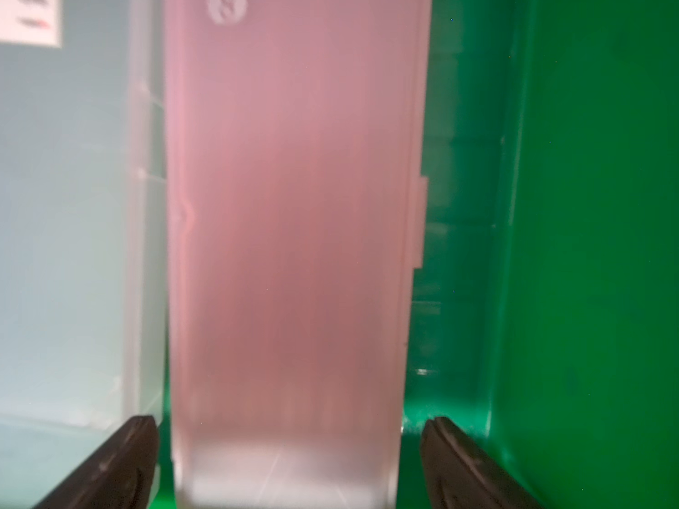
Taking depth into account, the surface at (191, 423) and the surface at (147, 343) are 28mm apart.
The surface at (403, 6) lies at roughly 91mm from the camera.
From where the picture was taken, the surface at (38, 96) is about 77mm away.
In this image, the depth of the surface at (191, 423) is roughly 92mm.
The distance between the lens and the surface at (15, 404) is 85mm.
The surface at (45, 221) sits 81mm from the camera.
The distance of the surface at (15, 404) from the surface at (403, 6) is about 165mm.
